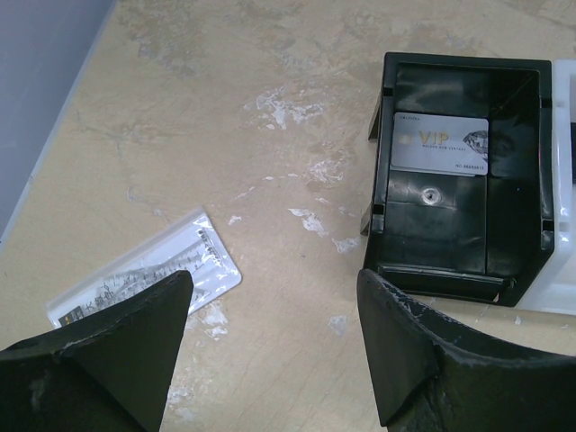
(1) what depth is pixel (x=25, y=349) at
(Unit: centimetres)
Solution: 6.6 centimetres
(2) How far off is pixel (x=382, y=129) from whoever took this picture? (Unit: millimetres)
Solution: 251 millimetres
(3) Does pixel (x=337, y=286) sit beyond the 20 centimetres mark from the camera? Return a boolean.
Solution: True
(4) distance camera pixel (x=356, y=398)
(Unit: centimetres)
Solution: 29.4 centimetres
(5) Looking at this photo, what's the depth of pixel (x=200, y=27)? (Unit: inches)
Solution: 14.8 inches
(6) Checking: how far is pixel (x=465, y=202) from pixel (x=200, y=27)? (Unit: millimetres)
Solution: 326 millimetres
